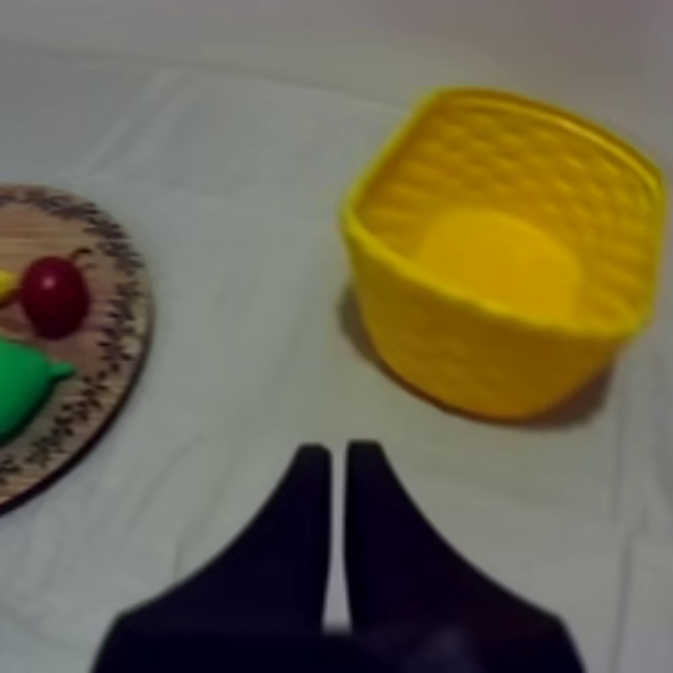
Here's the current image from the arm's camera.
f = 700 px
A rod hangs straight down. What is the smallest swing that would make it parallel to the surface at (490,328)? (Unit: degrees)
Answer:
5
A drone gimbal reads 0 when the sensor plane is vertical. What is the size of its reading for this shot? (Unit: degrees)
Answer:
51
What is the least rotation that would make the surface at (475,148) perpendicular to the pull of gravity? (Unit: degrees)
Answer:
86
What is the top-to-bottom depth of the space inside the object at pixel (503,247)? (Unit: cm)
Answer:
10.5
